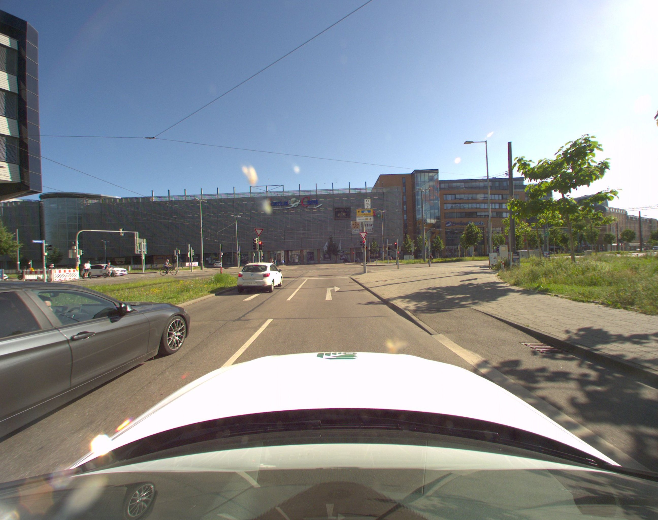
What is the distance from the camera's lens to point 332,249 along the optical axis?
69491 mm

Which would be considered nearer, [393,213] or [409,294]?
[409,294]

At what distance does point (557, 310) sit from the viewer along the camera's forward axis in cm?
592

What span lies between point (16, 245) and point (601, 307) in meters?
46.2

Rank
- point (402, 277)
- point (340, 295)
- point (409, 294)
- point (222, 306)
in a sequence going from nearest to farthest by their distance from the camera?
point (222, 306)
point (409, 294)
point (340, 295)
point (402, 277)

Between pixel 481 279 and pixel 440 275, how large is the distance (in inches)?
129

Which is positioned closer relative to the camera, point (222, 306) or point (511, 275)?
point (222, 306)

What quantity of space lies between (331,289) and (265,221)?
71037mm

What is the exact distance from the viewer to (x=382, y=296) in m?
9.73

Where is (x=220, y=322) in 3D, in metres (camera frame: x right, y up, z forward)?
(-2.94, -1.63, 6.40)

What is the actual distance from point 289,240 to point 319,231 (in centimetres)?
987

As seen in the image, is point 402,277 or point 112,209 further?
point 112,209

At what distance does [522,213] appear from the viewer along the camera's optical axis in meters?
12.1

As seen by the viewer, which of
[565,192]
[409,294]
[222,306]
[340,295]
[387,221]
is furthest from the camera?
[387,221]

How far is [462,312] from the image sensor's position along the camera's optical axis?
650cm

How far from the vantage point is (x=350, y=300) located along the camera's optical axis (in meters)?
9.42

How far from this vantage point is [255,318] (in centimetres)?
665

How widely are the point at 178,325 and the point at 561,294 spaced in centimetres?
1015

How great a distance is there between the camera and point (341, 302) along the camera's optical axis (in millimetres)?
8892

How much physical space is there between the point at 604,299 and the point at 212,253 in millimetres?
85927

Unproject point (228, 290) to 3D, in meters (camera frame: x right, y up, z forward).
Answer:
(-5.31, -1.59, 12.48)

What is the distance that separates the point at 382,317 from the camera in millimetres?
6599

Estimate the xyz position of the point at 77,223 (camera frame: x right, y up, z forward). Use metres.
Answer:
(-82.33, 11.17, 79.25)
